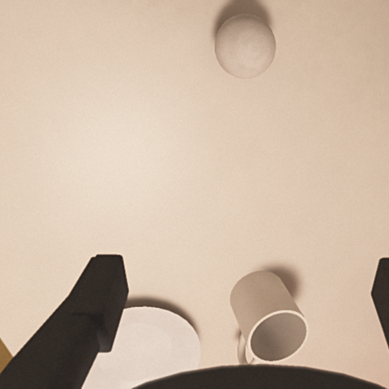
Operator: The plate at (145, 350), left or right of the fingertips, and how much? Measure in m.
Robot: The left/right displacement of the plate at (145, 350) relative to the tool tip is 0.122 m to the left.
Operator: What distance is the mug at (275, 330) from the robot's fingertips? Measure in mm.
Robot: From the fingertips, the distance to the mug at (275, 330) comes to 410 mm.
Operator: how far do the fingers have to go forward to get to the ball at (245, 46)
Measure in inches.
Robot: The approach depth from the fingertips to the ball at (245, 46) is about 10.8 in.
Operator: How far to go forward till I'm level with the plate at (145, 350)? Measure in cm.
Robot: The along-axis distance from the fingertips to the plate at (145, 350) works out to 22.7 cm.
